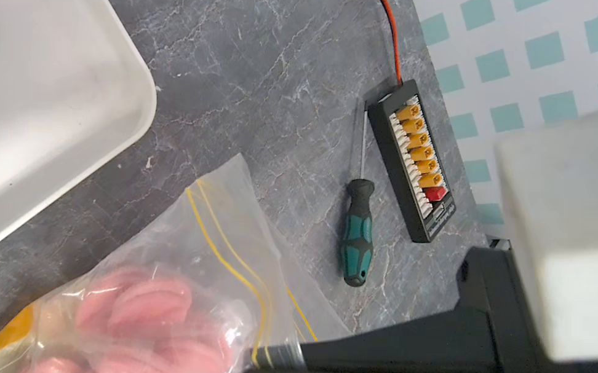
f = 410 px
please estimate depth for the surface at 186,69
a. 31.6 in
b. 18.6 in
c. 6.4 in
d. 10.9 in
d. 10.9 in
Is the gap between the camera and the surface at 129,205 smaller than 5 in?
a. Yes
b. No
b. No
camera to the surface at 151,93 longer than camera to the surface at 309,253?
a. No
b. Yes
a. No
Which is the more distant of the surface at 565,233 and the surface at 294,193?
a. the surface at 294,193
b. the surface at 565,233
a. the surface at 294,193
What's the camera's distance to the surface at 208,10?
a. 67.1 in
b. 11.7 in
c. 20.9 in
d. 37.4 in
b. 11.7 in
